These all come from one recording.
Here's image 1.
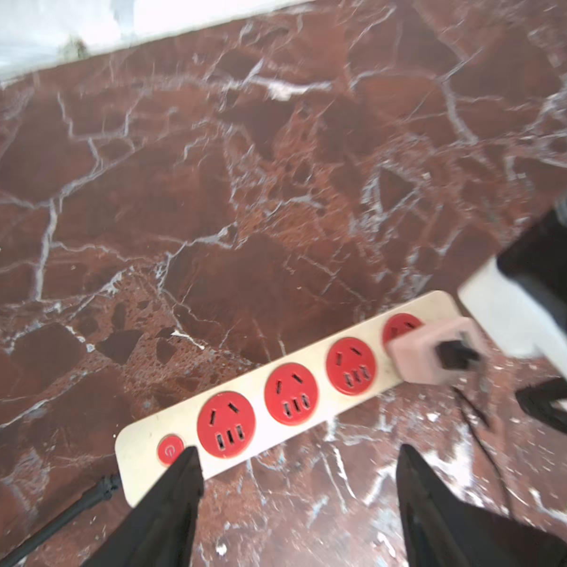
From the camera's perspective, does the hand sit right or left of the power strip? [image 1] right
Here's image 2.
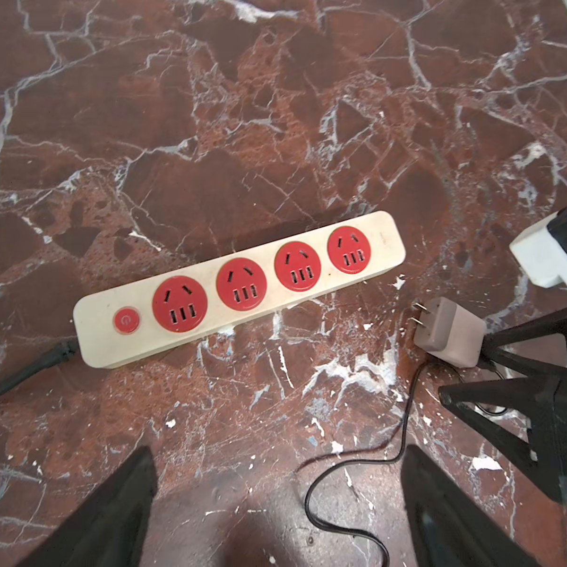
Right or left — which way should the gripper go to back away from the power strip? right
